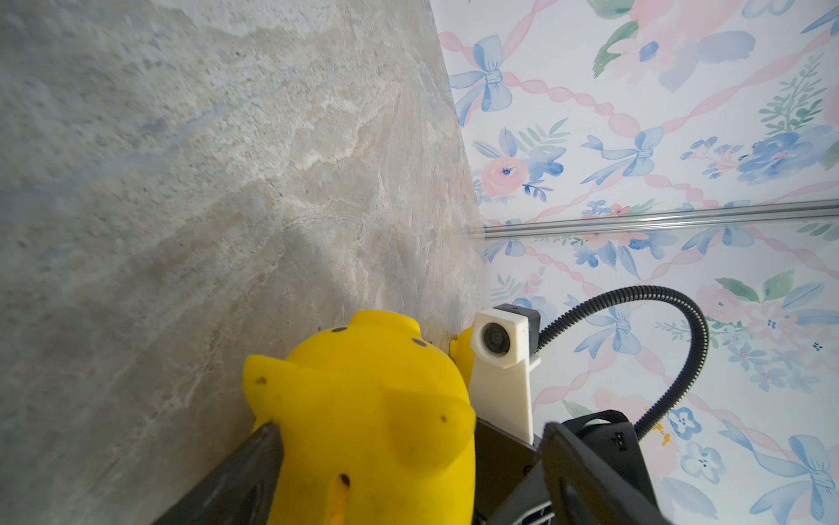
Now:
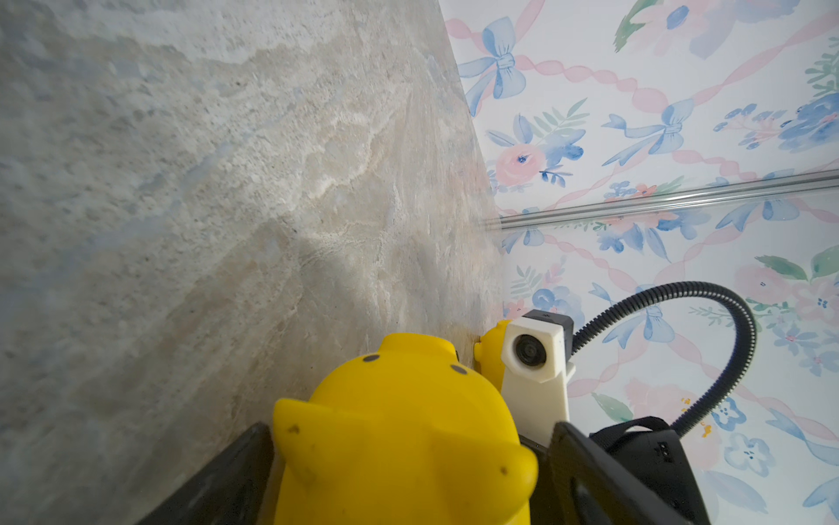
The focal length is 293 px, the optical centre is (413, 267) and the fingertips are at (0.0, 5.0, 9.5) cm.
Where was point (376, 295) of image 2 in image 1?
[355, 272]
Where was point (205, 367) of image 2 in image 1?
[189, 298]
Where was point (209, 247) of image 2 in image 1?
[201, 192]
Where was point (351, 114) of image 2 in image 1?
[341, 101]
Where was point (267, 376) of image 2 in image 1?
[245, 320]
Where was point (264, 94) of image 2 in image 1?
[261, 67]
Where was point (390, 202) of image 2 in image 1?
[374, 188]
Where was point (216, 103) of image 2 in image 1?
[217, 67]
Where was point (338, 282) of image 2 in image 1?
[318, 251]
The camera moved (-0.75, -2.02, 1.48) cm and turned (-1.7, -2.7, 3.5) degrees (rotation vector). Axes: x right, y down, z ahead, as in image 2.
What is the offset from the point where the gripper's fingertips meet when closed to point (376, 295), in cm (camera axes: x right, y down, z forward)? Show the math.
Match in image 1: (355, 272)
Lens distortion: small
Corrected for the turn = (355, 272) rotated by (1.7, 2.7, -3.5) degrees = (369, 266)
Shift in y = 266 - 295 = -29 px
Pixels from centre = 266 - 267 = -1 px
Depth = (focal length * move down - pixels from centre * move ahead) / shift = (293 * (-2.02) - (-1) * 1.48) / (-29) = (-591.86 - (-1.48)) / (-29) = -590.38 / (-29) = 20.4 cm
Right of the camera = (x - centre x) * depth / focal length = (376 - 413) * 20.4 / 293 = -2.6 cm
Down from the camera = (y - centre y) * depth / focal length = (295 - 267) * 20.4 / 293 = 1.9 cm
From the fingertips = (right, down, depth) - fingertips = (-2.6, 1.9, 20.4) - (0.0, 5.0, 9.5) = (-2.6, -3.1, 10.9) cm
If I closed now, would that point be between the fingertips? no
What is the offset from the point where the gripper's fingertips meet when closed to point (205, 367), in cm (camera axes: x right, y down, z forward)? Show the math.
Match in image 1: (189, 298)
Lens distortion: small
Corrected for the turn = (189, 298) rotated by (1.7, 2.7, -3.5) degrees = (213, 301)
Shift in y = 301 - 367 = -66 px
Pixels from centre = 301 - 267 = 34 px
Depth = (focal length * move down - pixels from centre * move ahead) / shift = (293 * (-2.02) - 34 * 1.48) / (-66) = (-591.86 - 50.32) / (-66) = -642.18 / (-66) = 9.7 cm
Right of the camera ≈ -6.9 cm
Down from the camera ≈ 3.1 cm
From the fingertips = (right, down, depth) - fingertips = (-6.9, 3.1, 9.7) - (0.0, 5.0, 9.5) = (-6.9, -1.9, 0.2) cm
If I closed now, would that point be between the fingertips? no
